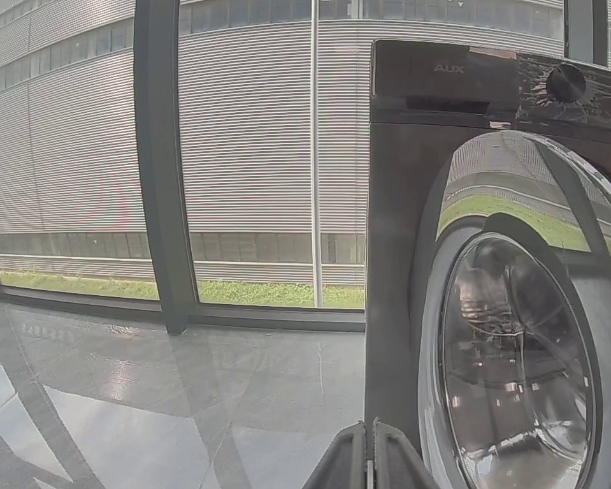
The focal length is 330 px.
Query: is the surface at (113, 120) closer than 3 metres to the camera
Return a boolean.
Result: True
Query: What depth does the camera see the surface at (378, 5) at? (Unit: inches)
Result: Estimated at 36.5 inches.
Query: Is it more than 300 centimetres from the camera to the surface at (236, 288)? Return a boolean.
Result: False
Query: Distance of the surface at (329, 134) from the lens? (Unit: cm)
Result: Its depth is about 108.7 centimetres.
